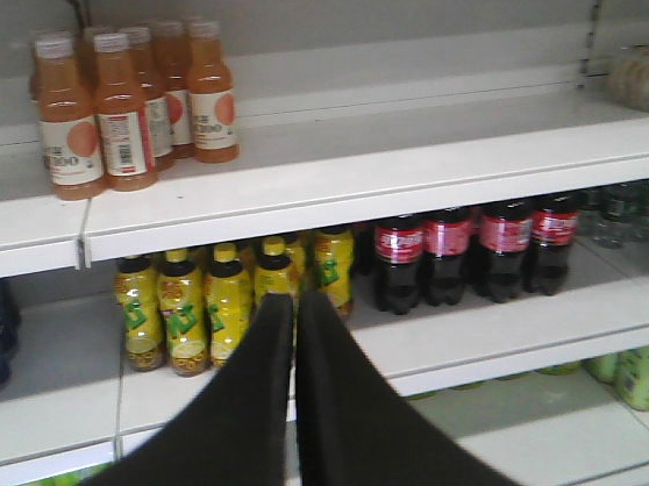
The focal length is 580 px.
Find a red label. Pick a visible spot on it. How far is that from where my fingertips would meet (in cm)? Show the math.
Where the fingertips would meet: pixel (298, 340), depth ≈ 12.0 cm
Red label: pixel (398, 247), depth ≈ 93.3 cm
Forward = object depth - fingertip depth = 93.3 - 12.0 = 81.3 cm
Right of the fingertips ≈ 16.0 cm
Down from the fingertips ≈ 5.2 cm
Distance = √(forward² + right² + down²) = √(81.3² + 16.0² + 5.2²) = 83.0 cm
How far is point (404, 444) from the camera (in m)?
0.07
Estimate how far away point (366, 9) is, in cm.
98.8
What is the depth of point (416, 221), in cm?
93.3
